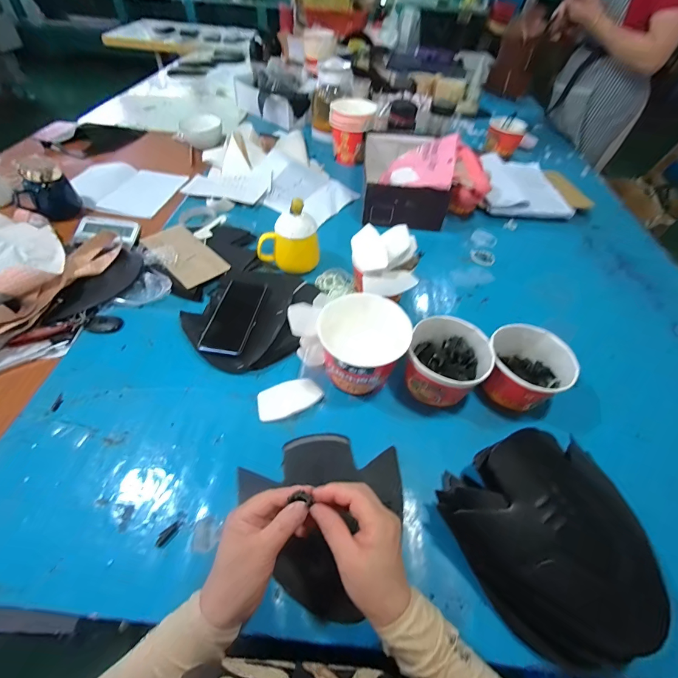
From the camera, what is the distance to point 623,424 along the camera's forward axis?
52.1 centimetres

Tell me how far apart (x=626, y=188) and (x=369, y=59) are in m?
1.127

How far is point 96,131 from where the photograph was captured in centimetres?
104.1

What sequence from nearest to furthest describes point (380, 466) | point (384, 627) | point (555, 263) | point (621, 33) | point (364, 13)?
point (384, 627) < point (380, 466) < point (555, 263) < point (621, 33) < point (364, 13)

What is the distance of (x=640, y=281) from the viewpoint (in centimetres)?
73.4

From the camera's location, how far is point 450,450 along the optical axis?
0.469 m

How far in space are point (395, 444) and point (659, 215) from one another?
1.609 meters

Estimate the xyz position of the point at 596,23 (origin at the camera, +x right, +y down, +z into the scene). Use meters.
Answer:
(0.785, -0.960, 1.032)

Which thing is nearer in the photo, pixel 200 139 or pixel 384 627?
pixel 384 627

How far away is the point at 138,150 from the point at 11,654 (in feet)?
4.314

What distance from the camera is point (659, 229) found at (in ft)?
4.442

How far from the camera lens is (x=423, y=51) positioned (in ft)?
5.141

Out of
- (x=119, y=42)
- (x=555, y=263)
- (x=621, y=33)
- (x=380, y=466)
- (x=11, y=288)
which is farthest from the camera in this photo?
(x=119, y=42)

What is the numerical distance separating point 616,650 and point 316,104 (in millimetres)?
1319

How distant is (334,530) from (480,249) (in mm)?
679

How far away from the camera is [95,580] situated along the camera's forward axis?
14.48 inches

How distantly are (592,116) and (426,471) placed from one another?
4.500 feet

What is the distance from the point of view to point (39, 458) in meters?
0.439

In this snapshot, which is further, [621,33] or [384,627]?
[621,33]

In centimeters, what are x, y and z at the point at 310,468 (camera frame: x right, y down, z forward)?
(-3.7, 17.1, 44.9)

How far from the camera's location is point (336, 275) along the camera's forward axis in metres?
0.692

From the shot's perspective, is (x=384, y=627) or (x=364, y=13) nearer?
(x=384, y=627)

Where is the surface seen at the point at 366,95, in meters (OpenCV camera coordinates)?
(0.101, -0.911, 1.266)
